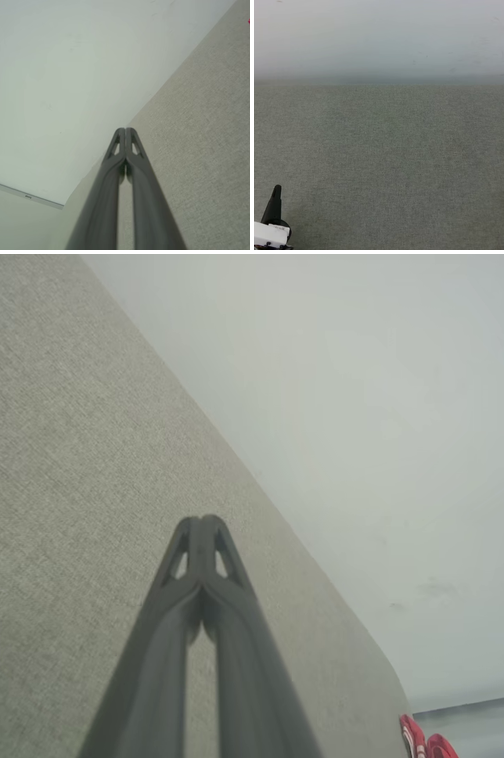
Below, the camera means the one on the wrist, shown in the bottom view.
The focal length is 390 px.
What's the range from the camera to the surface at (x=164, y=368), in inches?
14.4 in

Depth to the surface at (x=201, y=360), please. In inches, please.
23.7 in

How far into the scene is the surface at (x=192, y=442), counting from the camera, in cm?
34.6 cm

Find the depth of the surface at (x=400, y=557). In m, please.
0.829 m

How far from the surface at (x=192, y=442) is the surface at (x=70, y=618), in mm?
206 mm

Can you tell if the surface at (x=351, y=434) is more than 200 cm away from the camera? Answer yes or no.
no

